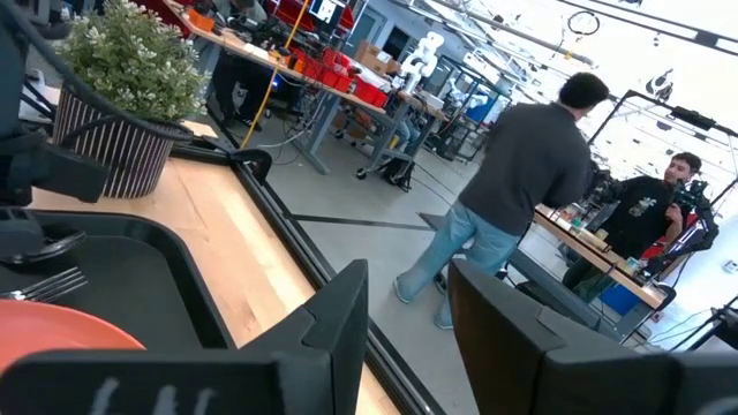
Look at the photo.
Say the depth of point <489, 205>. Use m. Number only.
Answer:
1.721
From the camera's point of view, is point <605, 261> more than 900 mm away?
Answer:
yep
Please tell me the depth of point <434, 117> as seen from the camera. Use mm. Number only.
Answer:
3506
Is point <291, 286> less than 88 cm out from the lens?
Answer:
yep
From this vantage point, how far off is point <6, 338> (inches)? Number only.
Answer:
10.7
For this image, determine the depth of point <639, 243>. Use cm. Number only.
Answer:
229.9
